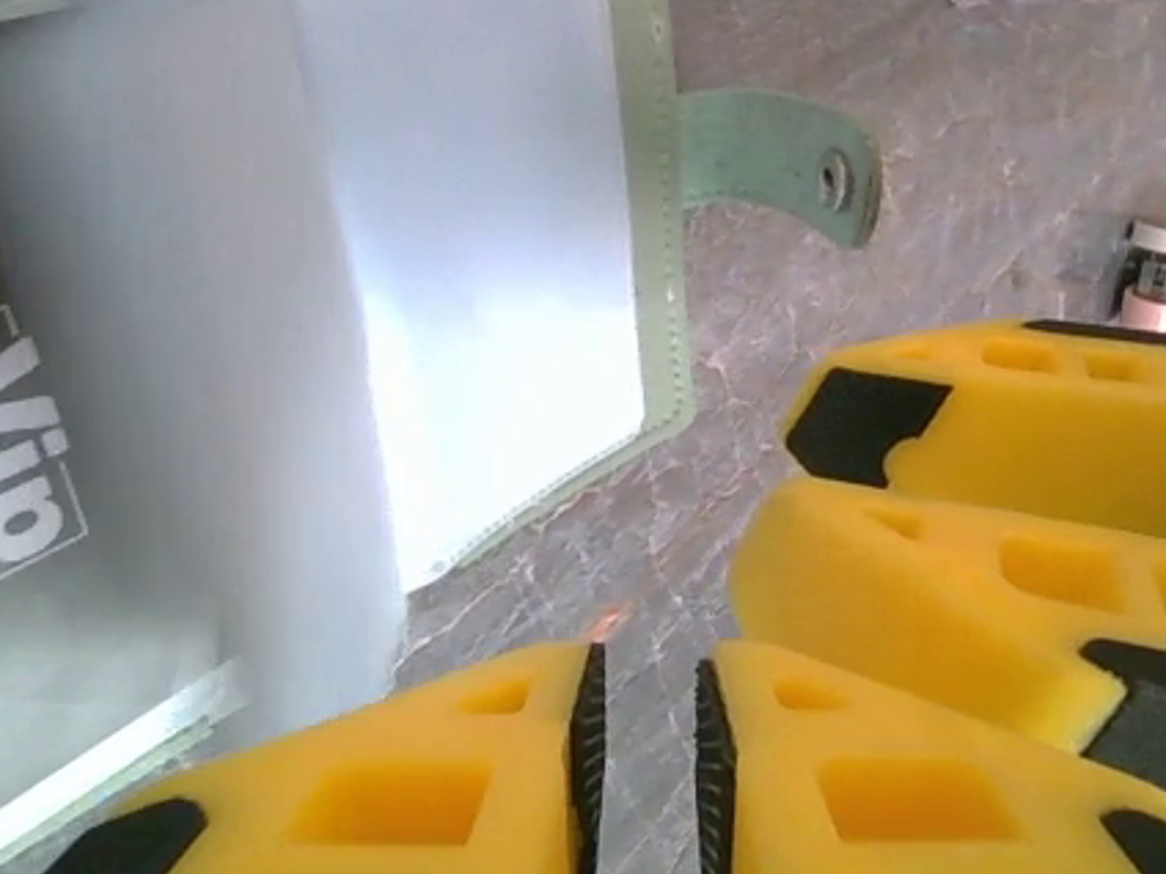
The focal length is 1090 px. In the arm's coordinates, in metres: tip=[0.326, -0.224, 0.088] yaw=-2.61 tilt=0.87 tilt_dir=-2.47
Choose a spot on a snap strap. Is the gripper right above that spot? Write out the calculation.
Snap strap: at (785, 147)
Where the gripper would land: (241, 449)
Gap right in the image ≈ 0.095 m
Gap up in the image ≈ 0.024 m
Image right, in the arm's axes = (cos(yaw), sin(yaw)) = (cos(-2.61), sin(-2.61)) = (-0.862, -0.507)
Image up, in the arm's axes = (-sin(yaw), cos(yaw)) = (0.507, -0.862)
Move = gap right * image right + gap up * image up = 0.095 * (-0.862, -0.507) + 0.024 * (0.507, -0.862) = (-0.070, -0.069) m
Target = tip + move = (0.326, -0.224) + (-0.070, -0.069) = (0.256, -0.293) m
Distance to move = sqrt((-0.070)^2 + (-0.069)^2) = 0.098 m
Lined up (within 0.02 m)? 0.098 >= 0.02, so no
